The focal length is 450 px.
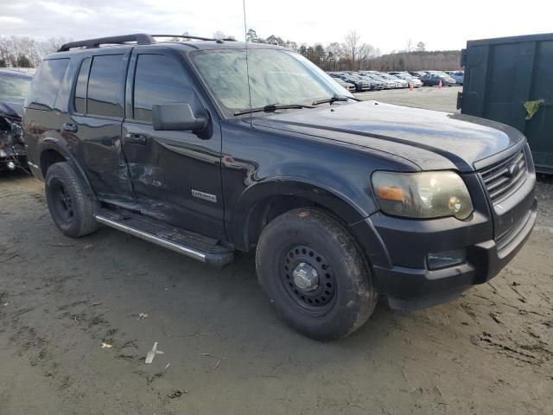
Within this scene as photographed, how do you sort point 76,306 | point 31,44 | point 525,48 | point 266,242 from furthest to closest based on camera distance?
point 31,44 > point 525,48 > point 76,306 > point 266,242

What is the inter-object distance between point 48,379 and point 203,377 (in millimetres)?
940

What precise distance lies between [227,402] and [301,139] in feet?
5.21

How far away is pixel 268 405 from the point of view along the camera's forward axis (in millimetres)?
2455

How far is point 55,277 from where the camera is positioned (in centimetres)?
412

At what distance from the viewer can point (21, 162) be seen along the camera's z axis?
779cm

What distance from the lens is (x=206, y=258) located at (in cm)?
327

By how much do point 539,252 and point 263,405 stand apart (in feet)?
10.2

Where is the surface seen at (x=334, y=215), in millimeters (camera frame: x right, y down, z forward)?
(356, 50, 2760)

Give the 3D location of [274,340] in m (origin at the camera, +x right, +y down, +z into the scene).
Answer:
(-0.01, 0.89, 3.04)

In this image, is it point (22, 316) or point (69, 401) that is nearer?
point (69, 401)

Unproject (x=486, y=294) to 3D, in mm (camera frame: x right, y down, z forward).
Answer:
(1604, 665, 3457)

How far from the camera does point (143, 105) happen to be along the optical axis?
3.79 metres

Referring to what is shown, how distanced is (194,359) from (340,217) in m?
1.28

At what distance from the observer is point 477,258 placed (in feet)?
8.26

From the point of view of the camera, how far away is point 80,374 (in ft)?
9.04

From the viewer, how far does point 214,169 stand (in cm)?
325

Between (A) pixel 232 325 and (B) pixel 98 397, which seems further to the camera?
(A) pixel 232 325

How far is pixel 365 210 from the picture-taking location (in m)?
2.50

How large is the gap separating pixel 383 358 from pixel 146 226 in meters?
2.25

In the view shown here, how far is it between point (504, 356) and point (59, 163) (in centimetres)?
448

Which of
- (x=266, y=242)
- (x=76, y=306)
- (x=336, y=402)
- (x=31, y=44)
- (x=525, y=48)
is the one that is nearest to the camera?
(x=336, y=402)

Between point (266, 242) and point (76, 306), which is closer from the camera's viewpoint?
point (266, 242)
